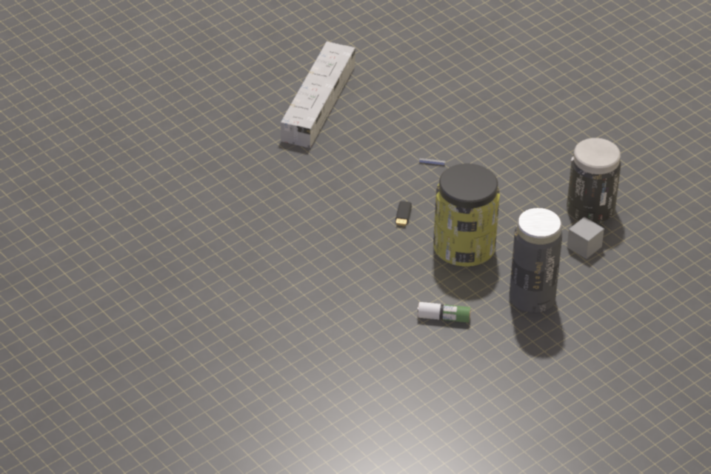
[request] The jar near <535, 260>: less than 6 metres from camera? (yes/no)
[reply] yes
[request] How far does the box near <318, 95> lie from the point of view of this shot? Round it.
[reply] 3.4 metres
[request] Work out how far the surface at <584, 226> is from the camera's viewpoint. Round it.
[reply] 3.2 metres
